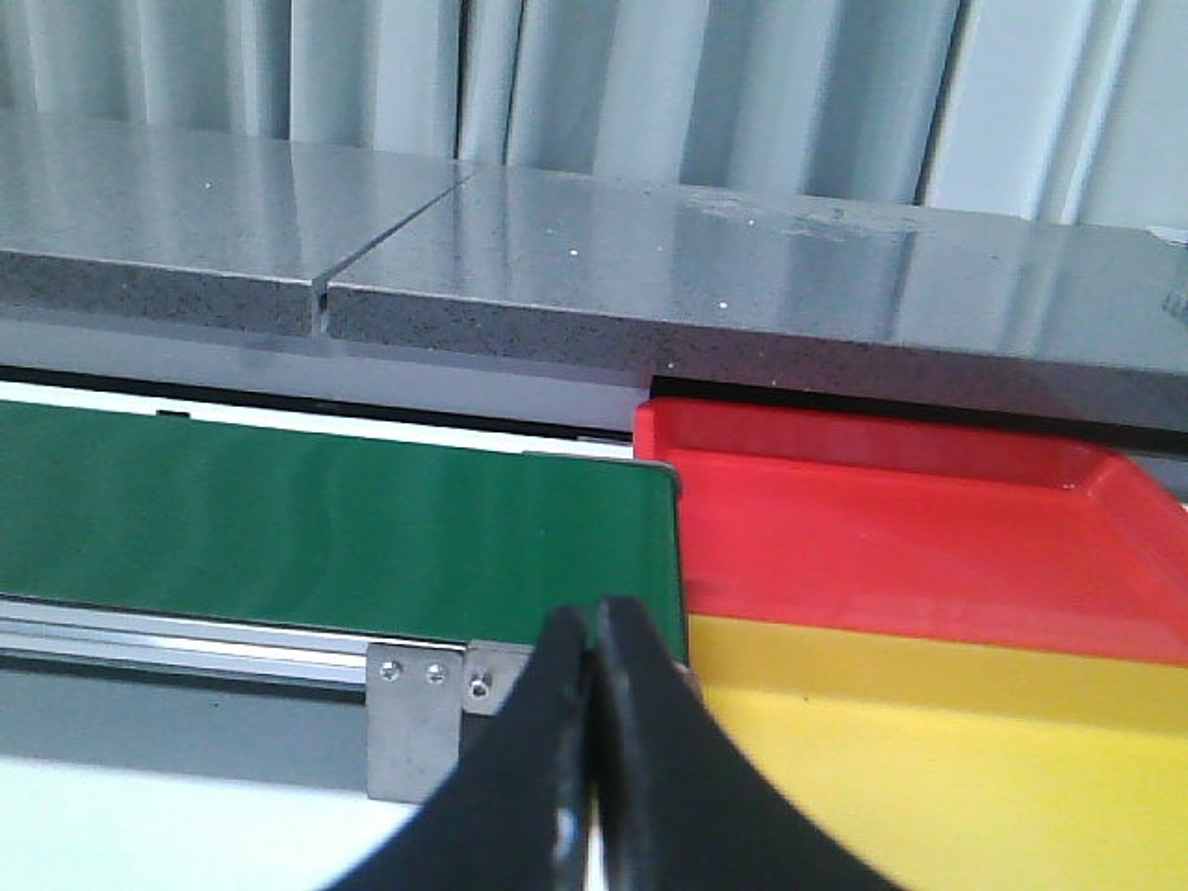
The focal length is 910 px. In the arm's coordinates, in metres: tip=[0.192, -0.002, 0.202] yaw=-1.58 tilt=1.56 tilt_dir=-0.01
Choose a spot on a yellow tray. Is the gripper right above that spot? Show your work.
Yellow tray: at (968, 765)
Spot straight below the gripper: below the image
Offset right in the image ≈ 0.159 m
Offset up in the image ≈ 0.200 m
Image right, in the arm's axes = (cos(yaw), sin(yaw)) = (cos(-1.58), sin(-1.58)) = (-0.009, -1.000)
Image up, in the arm's axes = (-sin(yaw), cos(yaw)) = (1.000, -0.009)
Move = offset right × image right + offset up × image up = 0.159 × (-0.009, -1.000) + 0.200 × (1.000, -0.009) = (0.199, -0.161) m
Target = tip + move = (0.192, -0.002) + (0.199, -0.161) = (0.391, -0.163) m
Distance to move = √(0.199² + (-0.161)²) = 0.256 m
Lined up (within 0.02 m)? 0.256 ≥ 0.02, so no
